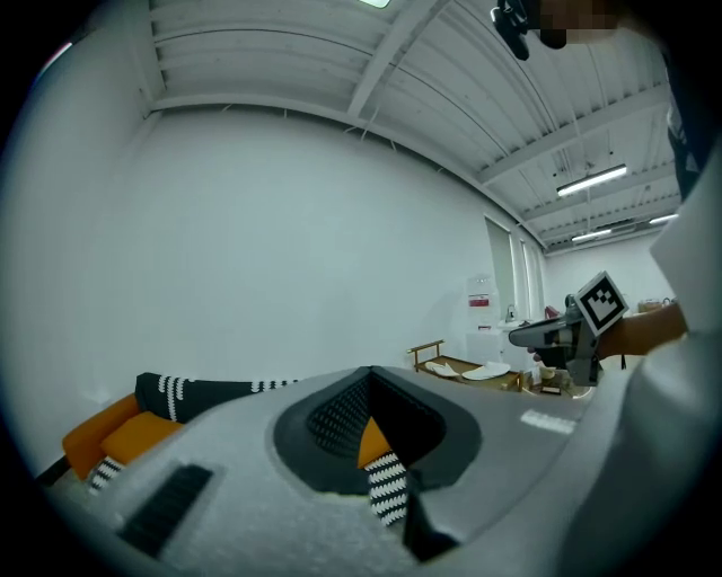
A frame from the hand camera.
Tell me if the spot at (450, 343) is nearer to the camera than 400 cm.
Yes.
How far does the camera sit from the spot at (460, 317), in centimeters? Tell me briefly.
Relative to the camera, the spot at (460, 317) sits at a depth of 159.4 cm.
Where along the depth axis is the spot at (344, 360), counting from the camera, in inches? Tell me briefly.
The estimated depth of the spot at (344, 360) from the camera is 41.2 in.
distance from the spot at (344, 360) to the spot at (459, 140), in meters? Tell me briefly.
The distance of the spot at (344, 360) from the spot at (459, 140) is about 2.454 m.
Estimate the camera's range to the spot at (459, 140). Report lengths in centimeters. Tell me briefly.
The distance between the lens and the spot at (459, 140) is 141.0 cm.
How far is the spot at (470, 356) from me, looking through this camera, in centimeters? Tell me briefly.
In camera coordinates, the spot at (470, 356) has a depth of 130.0 cm.
